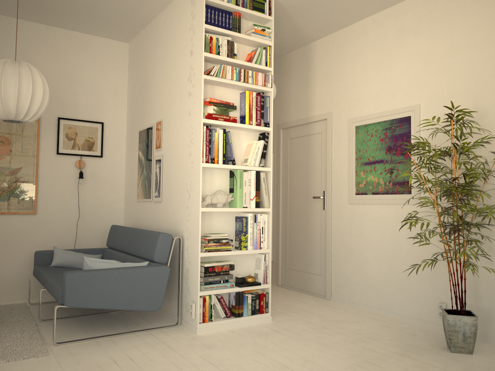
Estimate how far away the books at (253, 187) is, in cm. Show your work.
Edges: (253, 170), (253, 208)
True size ≈ 33.2 cm
Apparent size = 208 - 170 = 38 px
Focal length ≈ 430 px
Distance = focal length * true size / apparent size = 430 * 33.2 / 38 = 375.7 cm
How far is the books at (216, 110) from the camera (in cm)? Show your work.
Edges: (203, 108), (229, 112)
True size ≈ 22.0 cm
Apparent size = sqrt((229 - 203)^2 + (112 - 108)^2) = 26 px
Distance = focal length * true size / apparent size = 430 * 22.0 / 26 = 363.8 cm
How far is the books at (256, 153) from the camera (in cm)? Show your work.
Edges: (260, 140), (252, 166)
True size ≈ 23.6 cm
Apparent size = sqrt((260 - 252)^2 + (166 - 140)^2) = 27 px
Distance = focal length * true size / apparent size = 430 * 23.6 / 27 = 375.9 cm
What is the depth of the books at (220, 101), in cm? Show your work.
Edges: (203, 99), (233, 102)
True size ≈ 25.2 cm
Apparent size = sqrt((233 - 203)^2 + (102 - 99)^2) = 30 px
Distance = focal length * true size / apparent size = 430 * 25.2 / 30 = 361.2 cm
